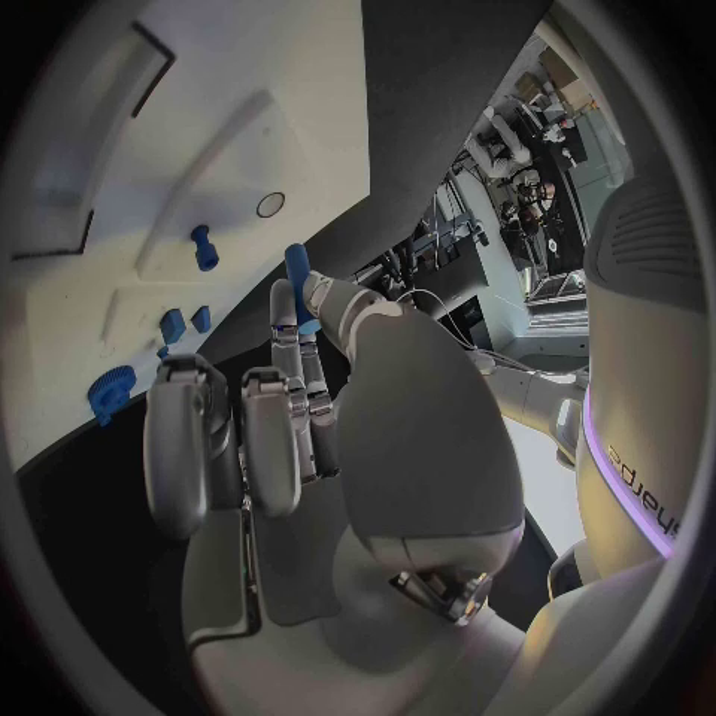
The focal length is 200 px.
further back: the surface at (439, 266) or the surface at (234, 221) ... The surface at (439, 266).
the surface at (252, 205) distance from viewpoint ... 0.108 m.
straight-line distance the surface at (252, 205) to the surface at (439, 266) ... 1.404 m.
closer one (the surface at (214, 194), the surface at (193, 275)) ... The surface at (214, 194).
